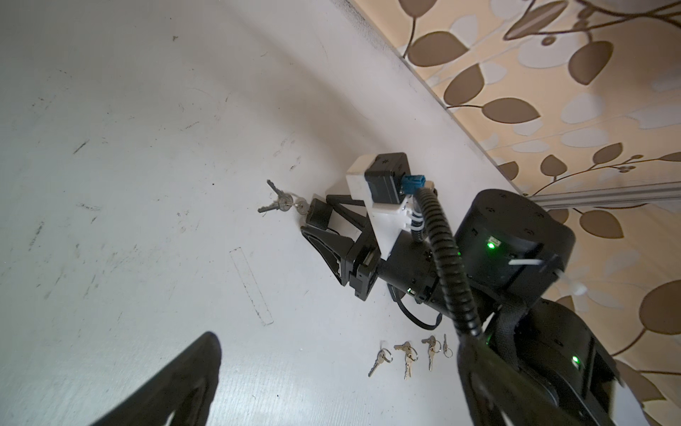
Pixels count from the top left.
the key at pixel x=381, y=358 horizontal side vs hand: Right.
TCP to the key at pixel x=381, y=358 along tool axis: 171 millimetres.
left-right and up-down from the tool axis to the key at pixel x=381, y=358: Right 67 millimetres; down 265 millimetres.
